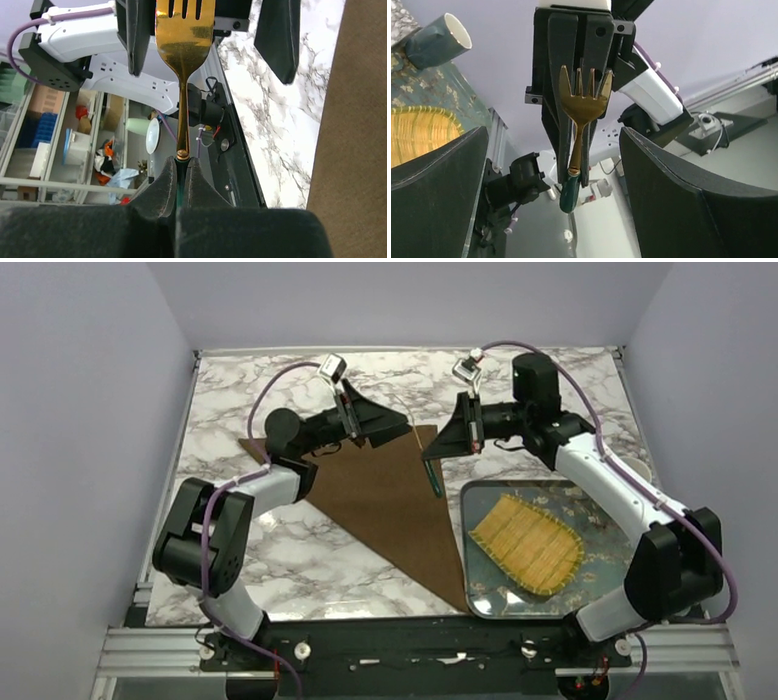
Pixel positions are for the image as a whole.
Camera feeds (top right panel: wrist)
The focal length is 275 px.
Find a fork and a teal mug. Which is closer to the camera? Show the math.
Fork: at (583, 102), depth ≈ 18.0 cm
Teal mug: at (440, 43), depth ≈ 52.1 cm
Comparison: 18.0 < 52.1
Answer: fork
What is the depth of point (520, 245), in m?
0.65
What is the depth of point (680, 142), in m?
0.89
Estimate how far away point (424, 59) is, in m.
0.55
